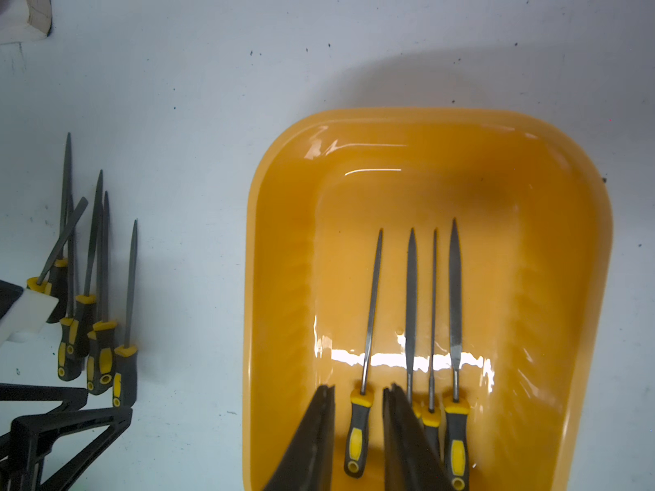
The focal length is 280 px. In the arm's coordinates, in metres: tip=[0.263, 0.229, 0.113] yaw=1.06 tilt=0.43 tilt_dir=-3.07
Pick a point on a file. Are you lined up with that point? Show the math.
File: at (358, 429)
Where the gripper would land: (390, 302)
Offset right in the picture ~ -0.020 m
Offset up in the picture ~ -0.088 m
Picture right, in the arm's axes = (cos(yaw), sin(yaw)) = (cos(1.06), sin(1.06)) = (0.489, 0.872)
Picture up, in the arm's axes = (-sin(yaw), cos(yaw)) = (-0.872, 0.489)
Move = offset right * picture right + offset up * picture up = -0.020 * (0.489, 0.872) + (-0.088) * (-0.872, 0.489) = (0.067, -0.060) m
Goal = tip + move = (0.263, 0.229) + (0.067, -0.060) = (0.330, 0.169) m
Length of the move = sqrt(0.067**2 + (-0.060)**2) = 0.090 m
Lined up (within 0.02 m)? 0.090 >= 0.02, so no
